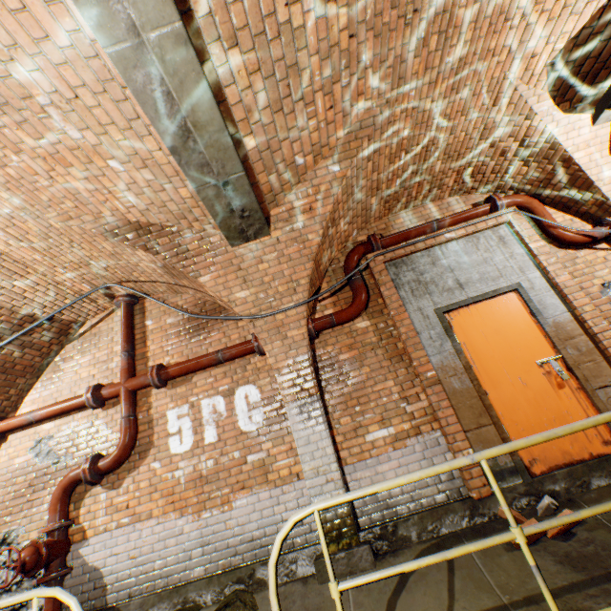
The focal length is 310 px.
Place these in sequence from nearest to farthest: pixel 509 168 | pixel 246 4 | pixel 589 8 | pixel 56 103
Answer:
pixel 246 4 → pixel 56 103 → pixel 589 8 → pixel 509 168

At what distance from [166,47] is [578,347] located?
5.29m

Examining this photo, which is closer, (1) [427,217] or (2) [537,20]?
(2) [537,20]

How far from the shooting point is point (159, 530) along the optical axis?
3.84 m

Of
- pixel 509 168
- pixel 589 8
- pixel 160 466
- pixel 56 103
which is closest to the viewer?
pixel 56 103

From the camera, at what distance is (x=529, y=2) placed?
2.91 m

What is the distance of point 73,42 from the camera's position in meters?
2.12

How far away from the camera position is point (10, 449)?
4.59 m

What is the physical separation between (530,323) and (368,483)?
2.98 metres

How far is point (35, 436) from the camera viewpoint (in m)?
4.61

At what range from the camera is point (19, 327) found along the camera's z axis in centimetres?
457

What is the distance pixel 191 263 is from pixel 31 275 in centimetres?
219

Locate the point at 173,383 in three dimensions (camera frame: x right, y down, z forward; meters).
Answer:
(-2.00, 1.18, 4.62)

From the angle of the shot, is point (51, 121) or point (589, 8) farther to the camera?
point (589, 8)

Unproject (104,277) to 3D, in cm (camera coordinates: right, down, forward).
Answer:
(-306, -43, 466)

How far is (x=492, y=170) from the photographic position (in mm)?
4672

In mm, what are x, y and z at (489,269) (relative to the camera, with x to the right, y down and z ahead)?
(2693, -525, 4477)

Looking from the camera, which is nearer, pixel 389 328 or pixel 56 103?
pixel 56 103

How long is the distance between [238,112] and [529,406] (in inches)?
180

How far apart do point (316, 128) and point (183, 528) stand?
16.4 ft

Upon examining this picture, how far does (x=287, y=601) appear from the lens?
10.1 ft

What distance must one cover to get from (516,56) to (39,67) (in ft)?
14.8

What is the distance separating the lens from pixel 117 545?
3.85 m
